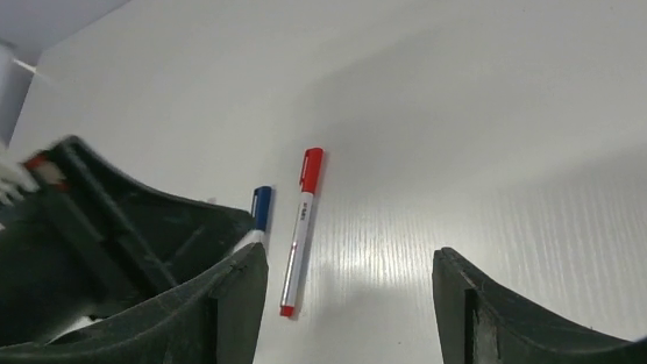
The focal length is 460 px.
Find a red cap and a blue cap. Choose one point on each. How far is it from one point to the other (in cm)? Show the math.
Red cap: at (313, 157), depth: about 38.2 cm
Blue cap: at (261, 195), depth: about 39.3 cm
Difference in the image plane: about 5.6 cm
Depth difference = 39.3 - 38.2 = 1.1 cm
Straight-line distance = sqrt(difference in the image plane^2 + depth difference^2) = sqrt(5.6^2 + 1.1^2) = 5.7 cm
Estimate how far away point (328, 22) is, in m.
0.449
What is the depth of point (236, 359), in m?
0.117
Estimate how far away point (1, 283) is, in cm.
18.8
